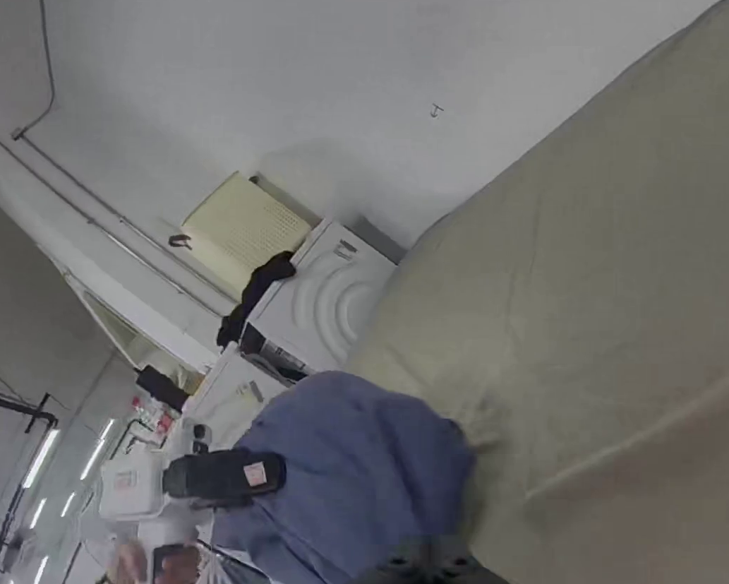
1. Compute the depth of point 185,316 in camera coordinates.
Its depth is about 212.1 centimeters.
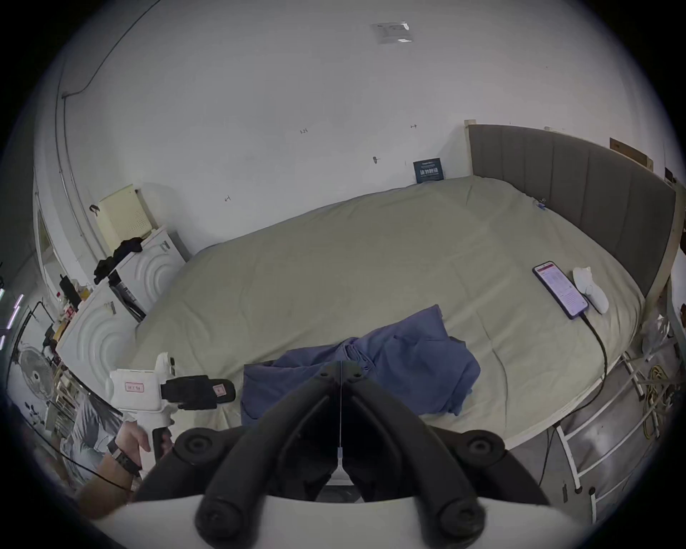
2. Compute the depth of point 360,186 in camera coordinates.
Its depth is about 114.0 centimeters.
